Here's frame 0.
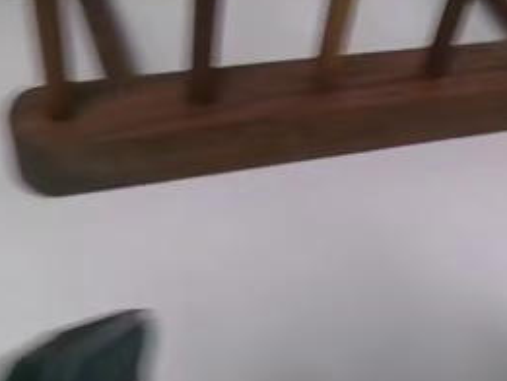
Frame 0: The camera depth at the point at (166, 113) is 21.4 centimetres.
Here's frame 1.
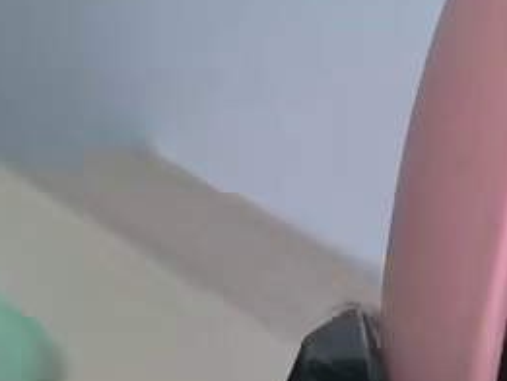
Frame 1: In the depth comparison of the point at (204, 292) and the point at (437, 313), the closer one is the point at (437, 313).
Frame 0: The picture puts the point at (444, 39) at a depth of 22.2 centimetres.
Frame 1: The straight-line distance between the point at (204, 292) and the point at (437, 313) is 59.5 centimetres.
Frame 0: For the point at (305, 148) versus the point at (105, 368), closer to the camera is the point at (105, 368).
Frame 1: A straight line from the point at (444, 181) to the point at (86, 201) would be 76.3 centimetres long.
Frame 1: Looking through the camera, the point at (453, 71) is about 7.4 centimetres away.
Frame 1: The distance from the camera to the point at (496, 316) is 6.1 centimetres.
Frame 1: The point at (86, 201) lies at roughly 80.7 centimetres from the camera.
